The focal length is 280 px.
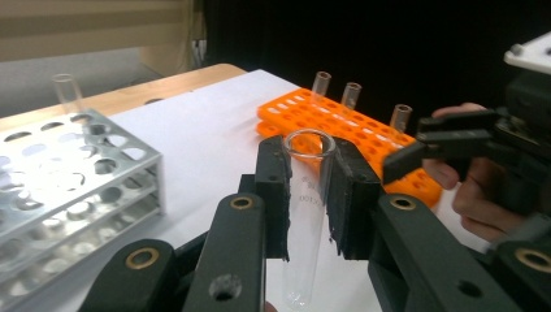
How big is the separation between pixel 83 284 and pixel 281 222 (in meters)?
0.21

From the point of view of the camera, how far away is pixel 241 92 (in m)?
0.52

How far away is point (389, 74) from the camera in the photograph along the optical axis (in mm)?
1052

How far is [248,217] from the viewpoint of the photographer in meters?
0.07

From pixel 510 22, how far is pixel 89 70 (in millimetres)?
2226

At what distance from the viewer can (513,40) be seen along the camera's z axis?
2.642 feet

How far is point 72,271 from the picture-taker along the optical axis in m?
0.22

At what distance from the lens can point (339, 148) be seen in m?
0.10

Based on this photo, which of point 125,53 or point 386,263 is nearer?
point 386,263

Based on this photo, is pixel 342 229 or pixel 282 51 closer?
pixel 342 229

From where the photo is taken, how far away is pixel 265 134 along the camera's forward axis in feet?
1.28

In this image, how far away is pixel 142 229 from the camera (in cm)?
26.0

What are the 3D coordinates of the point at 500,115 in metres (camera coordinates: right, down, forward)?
(0.172, -0.031, 0.213)

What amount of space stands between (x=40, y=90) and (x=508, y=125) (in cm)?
210.0

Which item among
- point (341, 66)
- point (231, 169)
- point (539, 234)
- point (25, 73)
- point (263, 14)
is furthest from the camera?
point (25, 73)

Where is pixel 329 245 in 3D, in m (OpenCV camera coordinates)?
(0.055, 0.090, 0.283)

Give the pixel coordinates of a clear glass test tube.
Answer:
(303, 215)

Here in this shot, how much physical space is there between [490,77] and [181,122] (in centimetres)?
94.2
